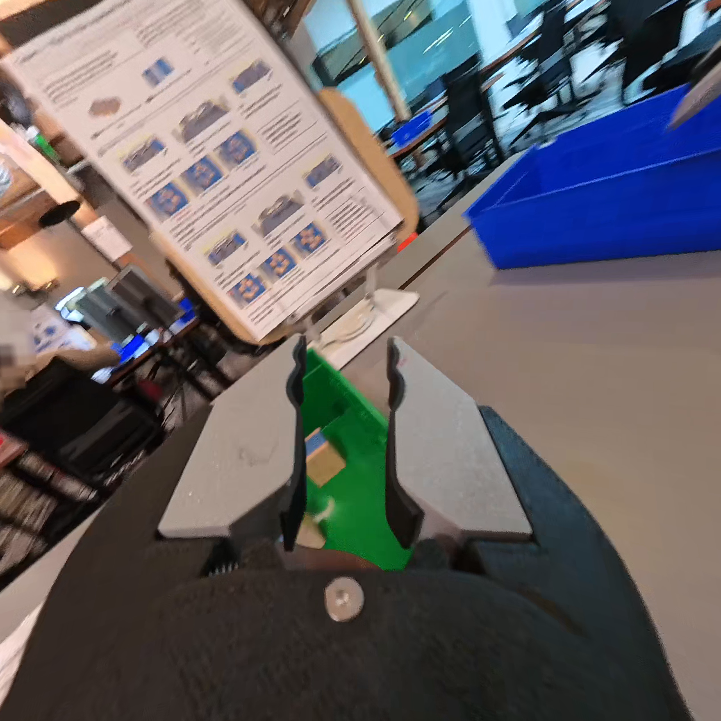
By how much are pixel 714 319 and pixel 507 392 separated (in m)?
0.17

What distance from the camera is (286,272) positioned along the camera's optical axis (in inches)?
18.37

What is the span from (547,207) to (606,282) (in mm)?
110

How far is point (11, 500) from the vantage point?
3.35 meters

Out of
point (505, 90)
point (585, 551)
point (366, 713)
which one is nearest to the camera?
point (366, 713)

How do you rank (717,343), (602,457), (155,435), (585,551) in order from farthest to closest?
(155,435)
(717,343)
(602,457)
(585,551)

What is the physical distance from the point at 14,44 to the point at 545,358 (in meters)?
0.70

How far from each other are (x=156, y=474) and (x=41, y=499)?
429.0cm

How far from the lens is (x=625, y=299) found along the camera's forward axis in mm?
353

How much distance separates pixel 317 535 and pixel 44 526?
294.7 cm

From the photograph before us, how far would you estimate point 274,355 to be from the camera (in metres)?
0.11

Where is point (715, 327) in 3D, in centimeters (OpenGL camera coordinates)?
(28.7, 2.6, -28.2)

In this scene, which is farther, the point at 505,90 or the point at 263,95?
the point at 505,90

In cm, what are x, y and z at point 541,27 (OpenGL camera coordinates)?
(148.9, 277.7, -289.6)

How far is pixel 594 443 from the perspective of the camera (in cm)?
26.0

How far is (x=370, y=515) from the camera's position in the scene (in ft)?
1.01

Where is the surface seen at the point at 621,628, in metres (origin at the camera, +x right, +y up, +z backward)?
(0.039, -0.041, -0.051)

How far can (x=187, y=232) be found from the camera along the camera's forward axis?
430 millimetres

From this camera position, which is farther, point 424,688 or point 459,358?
point 459,358

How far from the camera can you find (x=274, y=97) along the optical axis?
1.483 feet

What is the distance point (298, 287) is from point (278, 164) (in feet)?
0.55

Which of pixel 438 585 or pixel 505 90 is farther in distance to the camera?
pixel 505 90

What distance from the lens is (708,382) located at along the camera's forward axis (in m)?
0.25
